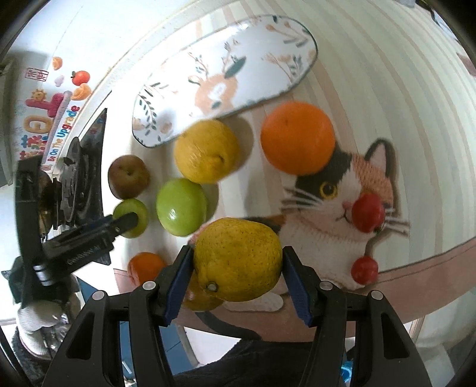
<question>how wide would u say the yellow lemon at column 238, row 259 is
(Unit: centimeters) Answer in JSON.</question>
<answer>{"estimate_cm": 5.1}</answer>
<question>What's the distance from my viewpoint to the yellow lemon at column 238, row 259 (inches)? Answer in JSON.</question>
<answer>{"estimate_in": 3.6}</answer>
